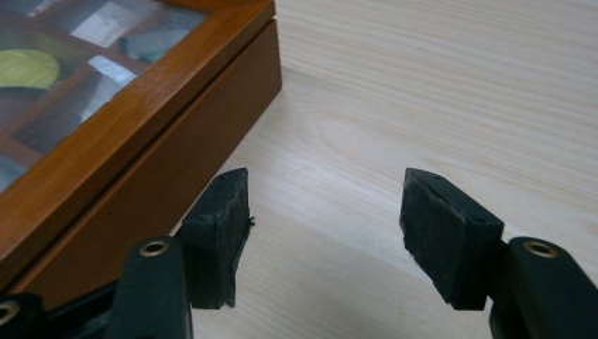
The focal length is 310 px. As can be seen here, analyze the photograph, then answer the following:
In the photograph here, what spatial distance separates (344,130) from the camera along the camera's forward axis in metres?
0.196

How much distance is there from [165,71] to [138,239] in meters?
0.078

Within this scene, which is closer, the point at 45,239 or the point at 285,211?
the point at 45,239

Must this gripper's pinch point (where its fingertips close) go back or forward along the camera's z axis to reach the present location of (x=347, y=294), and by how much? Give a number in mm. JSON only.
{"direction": "forward", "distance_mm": 30}

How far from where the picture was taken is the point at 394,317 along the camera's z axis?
0.446ft

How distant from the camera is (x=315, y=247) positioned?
15.5 cm

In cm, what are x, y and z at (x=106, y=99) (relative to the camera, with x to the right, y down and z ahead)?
(-9.1, -3.3, 14.4)

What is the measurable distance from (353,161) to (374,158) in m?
0.013

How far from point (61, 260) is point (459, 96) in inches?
9.15

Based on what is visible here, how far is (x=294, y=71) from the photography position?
0.228m

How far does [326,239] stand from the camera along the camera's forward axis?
158mm

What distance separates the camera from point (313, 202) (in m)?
0.169

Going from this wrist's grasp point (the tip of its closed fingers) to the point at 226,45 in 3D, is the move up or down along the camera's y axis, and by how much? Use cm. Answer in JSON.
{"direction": "up", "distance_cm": 6.6}

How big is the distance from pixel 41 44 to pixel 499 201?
0.266 metres

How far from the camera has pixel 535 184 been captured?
0.554 feet

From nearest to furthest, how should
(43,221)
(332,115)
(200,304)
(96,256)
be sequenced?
(200,304) < (43,221) < (96,256) < (332,115)

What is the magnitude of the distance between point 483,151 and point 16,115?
244 millimetres

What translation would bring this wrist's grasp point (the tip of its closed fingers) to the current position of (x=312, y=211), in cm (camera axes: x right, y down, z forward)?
(-0.1, 1.6, 5.4)

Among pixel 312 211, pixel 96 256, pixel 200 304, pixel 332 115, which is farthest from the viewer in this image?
pixel 332 115

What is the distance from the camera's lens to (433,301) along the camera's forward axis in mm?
139

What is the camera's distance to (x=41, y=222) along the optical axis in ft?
0.322

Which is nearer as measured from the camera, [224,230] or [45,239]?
[224,230]

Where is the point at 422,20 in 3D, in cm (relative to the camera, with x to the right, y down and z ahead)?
(10.5, -12.5, 25.7)

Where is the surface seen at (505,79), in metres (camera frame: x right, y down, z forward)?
(0.146, -0.063, 0.215)

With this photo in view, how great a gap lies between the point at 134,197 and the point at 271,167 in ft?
0.252

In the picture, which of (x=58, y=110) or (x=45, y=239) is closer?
(x=45, y=239)

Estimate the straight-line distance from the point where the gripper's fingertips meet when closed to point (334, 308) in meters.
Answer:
0.063
